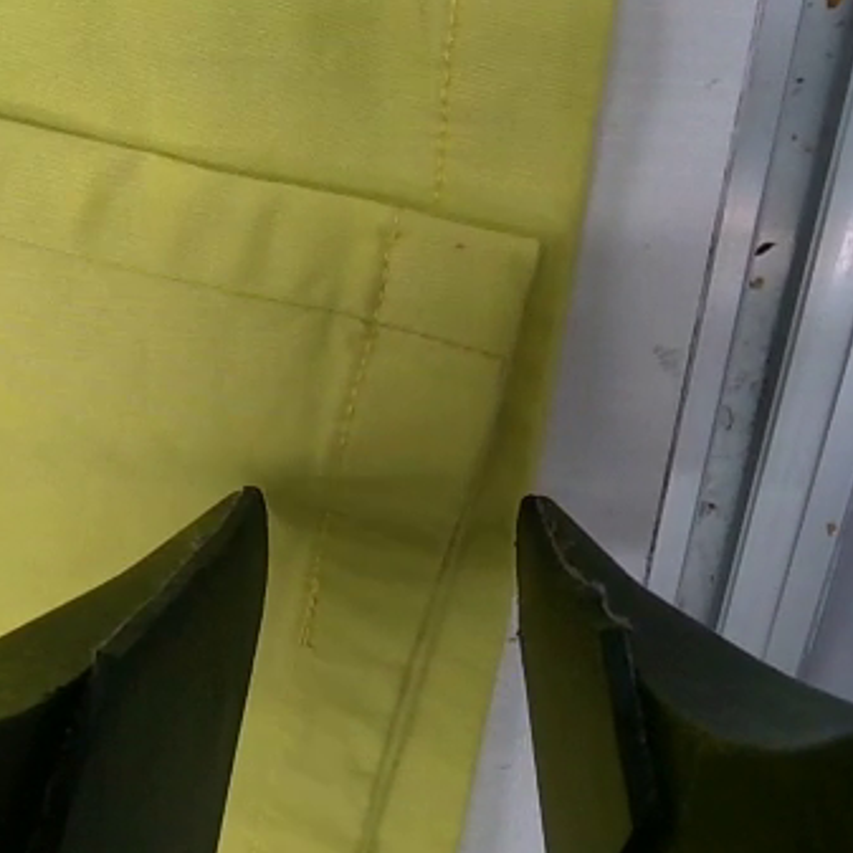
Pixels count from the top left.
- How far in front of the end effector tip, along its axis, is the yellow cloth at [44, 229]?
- Approximately 29 millimeters
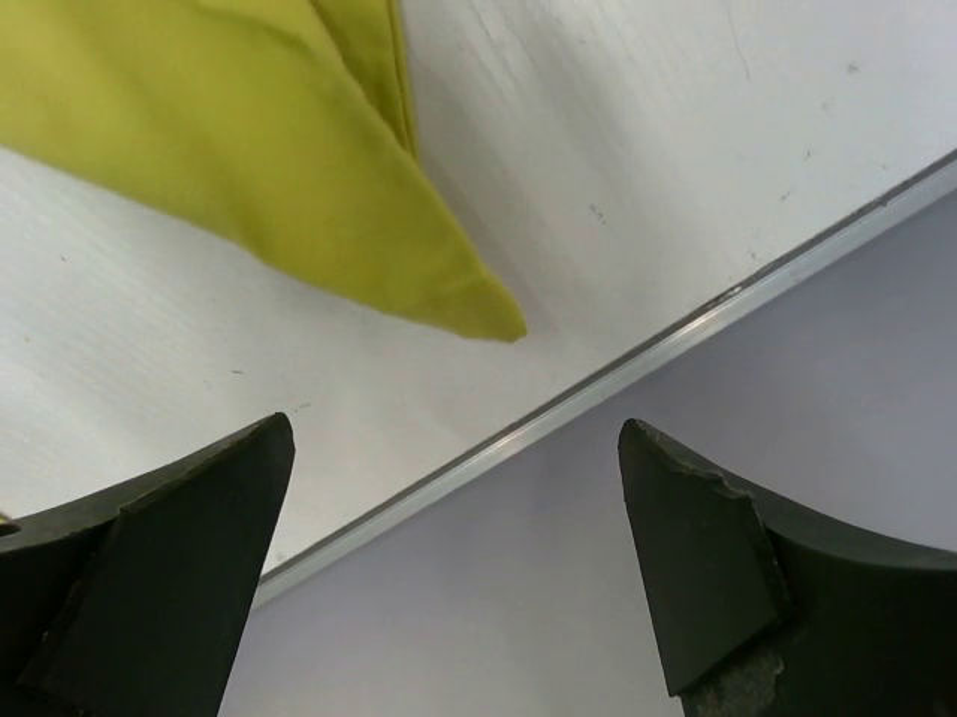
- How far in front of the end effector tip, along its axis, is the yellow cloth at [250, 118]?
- Approximately 56 millimeters
